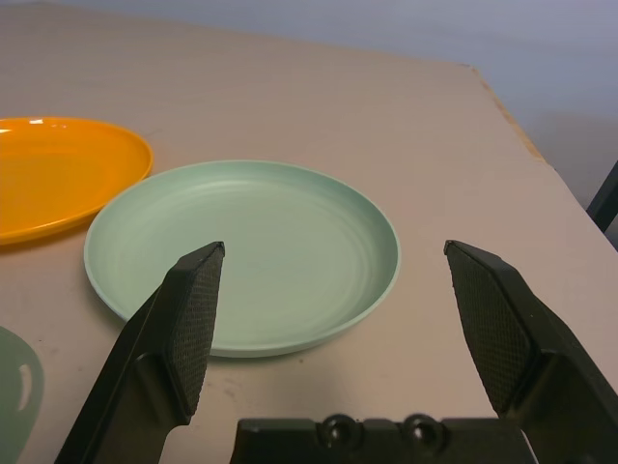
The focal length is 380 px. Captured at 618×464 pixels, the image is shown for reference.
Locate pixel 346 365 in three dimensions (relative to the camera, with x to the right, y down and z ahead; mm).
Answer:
(22, 69, 196)

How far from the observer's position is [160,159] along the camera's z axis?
13.58 inches

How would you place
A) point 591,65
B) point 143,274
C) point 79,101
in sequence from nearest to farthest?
1. point 143,274
2. point 79,101
3. point 591,65

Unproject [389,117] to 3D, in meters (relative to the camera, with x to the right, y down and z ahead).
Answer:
(0.113, -0.150, 0.499)

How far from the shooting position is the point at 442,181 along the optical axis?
0.375m

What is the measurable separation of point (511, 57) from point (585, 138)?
9.83 inches

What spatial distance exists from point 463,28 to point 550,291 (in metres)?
0.652

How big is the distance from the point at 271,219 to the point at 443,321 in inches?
5.42

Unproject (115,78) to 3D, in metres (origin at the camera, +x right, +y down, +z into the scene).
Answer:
(-0.248, -0.201, 0.496)

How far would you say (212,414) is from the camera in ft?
0.552

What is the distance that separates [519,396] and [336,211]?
8.94 inches

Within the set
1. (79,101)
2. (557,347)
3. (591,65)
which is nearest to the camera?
(557,347)

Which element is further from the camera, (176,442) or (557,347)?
(176,442)

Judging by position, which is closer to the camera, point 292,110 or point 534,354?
point 534,354

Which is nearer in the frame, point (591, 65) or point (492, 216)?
point (492, 216)

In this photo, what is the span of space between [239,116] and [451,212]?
10.17 inches

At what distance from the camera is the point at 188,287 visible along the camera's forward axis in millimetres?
96

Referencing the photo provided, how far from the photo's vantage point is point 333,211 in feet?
0.989

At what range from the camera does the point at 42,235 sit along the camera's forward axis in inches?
9.28

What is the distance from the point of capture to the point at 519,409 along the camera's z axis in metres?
0.082

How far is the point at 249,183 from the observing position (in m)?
0.322

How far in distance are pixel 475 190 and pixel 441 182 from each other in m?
0.034

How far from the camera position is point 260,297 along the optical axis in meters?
0.223
